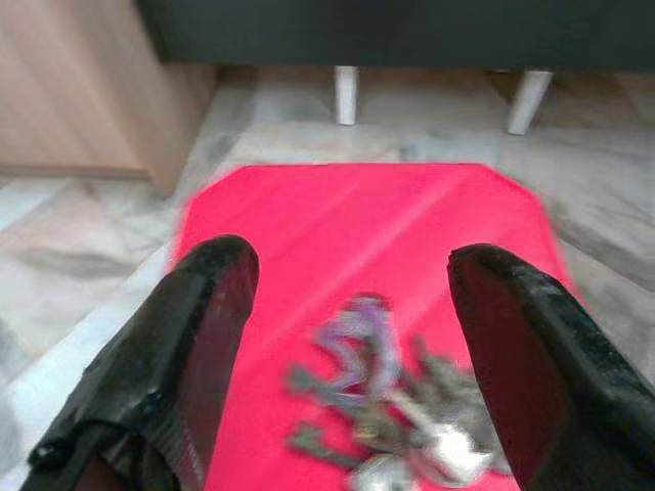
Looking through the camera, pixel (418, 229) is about 28.2cm away.
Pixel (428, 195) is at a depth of 29.9cm.
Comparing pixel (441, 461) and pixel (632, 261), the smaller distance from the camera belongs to pixel (441, 461).
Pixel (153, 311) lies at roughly 6.4cm from the camera.
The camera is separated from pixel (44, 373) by 68.7cm.
